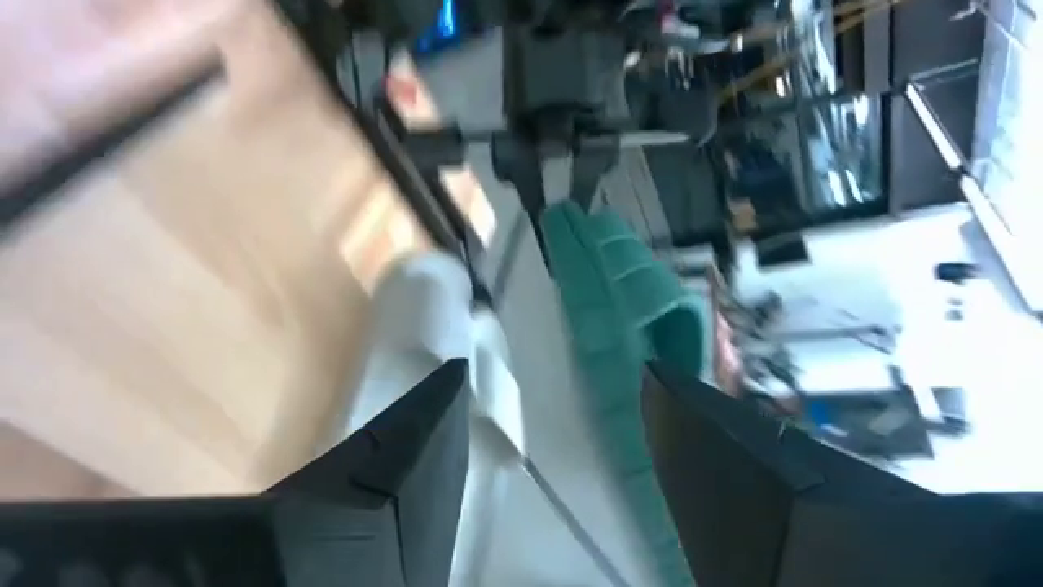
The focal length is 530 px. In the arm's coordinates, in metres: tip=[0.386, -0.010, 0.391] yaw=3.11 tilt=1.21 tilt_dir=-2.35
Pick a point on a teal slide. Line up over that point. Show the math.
Teal slide: at (628, 302)
Going straight down, the gripper lands at: (15, 443)
Error right in the picture ≈ 0.105 m
Error up in the picture ≈ 0.056 m
Picture right, in the arm's axes = (cos(yaw), sin(yaw)) = (cos(3.11), sin(3.11)) = (-1.000, 0.032)
Picture up, in the arm's axes = (-sin(yaw), cos(yaw)) = (-0.032, -1.000)
Move = error right × picture right + error up × picture up = 0.105 × (-1.000, 0.032) + 0.056 × (-0.032, -1.000) = (-0.107, -0.053) m
Target = tip + move = (0.386, -0.010) + (-0.107, -0.053) = (0.279, -0.063) m
Length of the move = √((-0.107)² + (-0.053)²) = 0.119 m
Lined up to begin with (within 0.02 m)? 0.119 ≥ 0.02, so no
